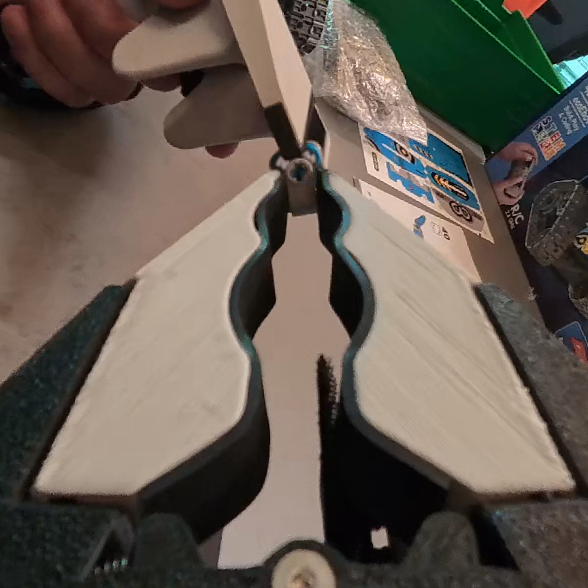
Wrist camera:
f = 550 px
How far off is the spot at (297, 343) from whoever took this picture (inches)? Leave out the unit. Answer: 11.5
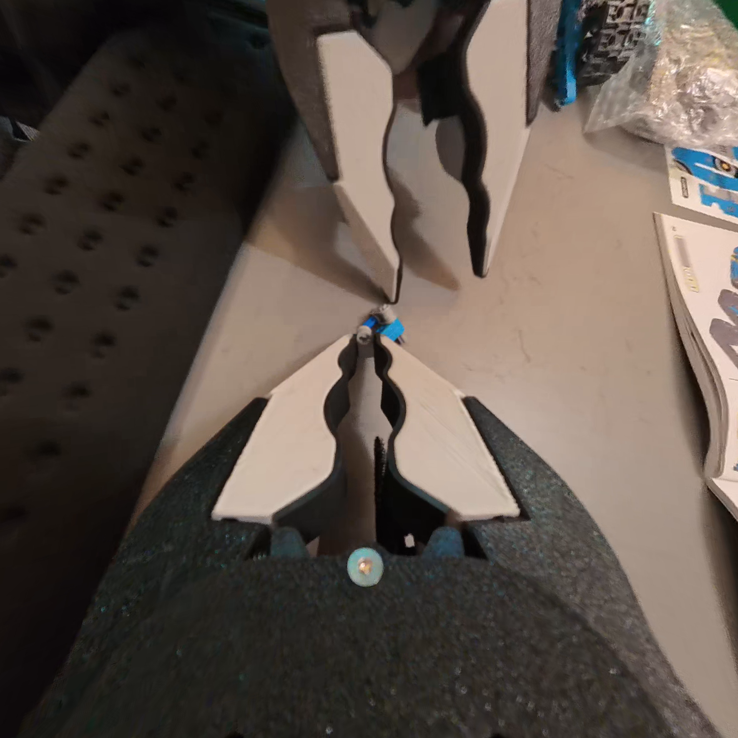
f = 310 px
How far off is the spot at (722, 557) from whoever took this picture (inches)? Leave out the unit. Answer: 6.5
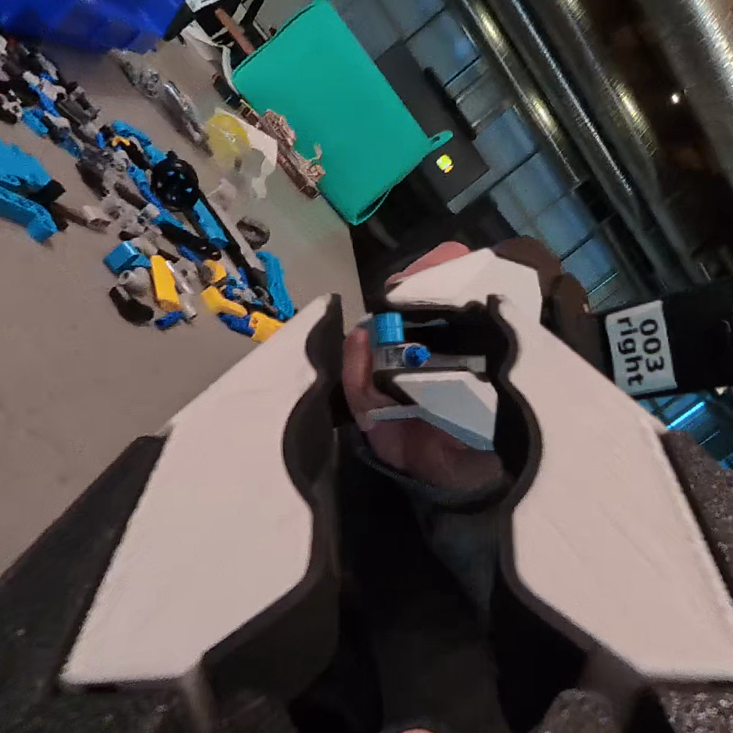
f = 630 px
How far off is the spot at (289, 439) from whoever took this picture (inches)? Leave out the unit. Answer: 3.7
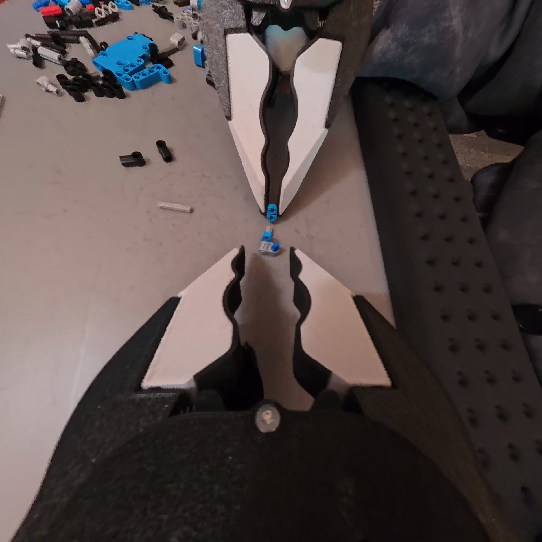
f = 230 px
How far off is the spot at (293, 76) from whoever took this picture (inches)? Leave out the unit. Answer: 5.2
